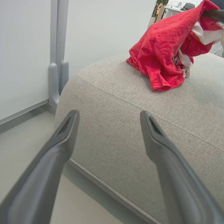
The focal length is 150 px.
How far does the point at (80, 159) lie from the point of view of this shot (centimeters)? The point at (80, 159) sits about 38 cm away.
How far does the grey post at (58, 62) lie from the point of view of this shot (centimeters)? The grey post at (58, 62) sits about 61 cm away.
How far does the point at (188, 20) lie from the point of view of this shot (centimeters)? The point at (188, 20) sits about 28 cm away.
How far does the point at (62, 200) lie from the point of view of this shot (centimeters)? The point at (62, 200) sits about 42 cm away.
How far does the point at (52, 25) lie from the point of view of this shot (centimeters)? The point at (52, 25) sits about 50 cm away.
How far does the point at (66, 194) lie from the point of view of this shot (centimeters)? The point at (66, 194) sits about 44 cm away.
